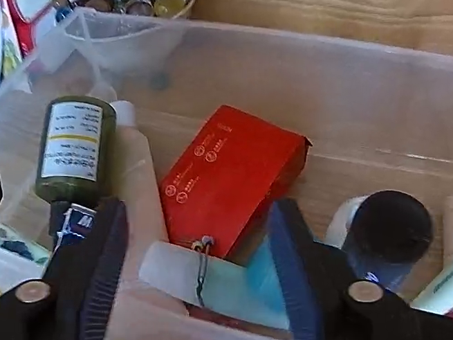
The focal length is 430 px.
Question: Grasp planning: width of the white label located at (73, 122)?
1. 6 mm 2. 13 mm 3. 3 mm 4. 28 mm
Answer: 4. 28 mm

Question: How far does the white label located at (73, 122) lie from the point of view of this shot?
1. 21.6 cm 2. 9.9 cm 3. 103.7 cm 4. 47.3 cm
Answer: 1. 21.6 cm

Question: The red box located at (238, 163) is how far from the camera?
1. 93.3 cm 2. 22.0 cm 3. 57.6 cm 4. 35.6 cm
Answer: 2. 22.0 cm

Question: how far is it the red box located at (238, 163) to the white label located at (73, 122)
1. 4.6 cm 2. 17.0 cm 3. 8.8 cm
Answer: 3. 8.8 cm

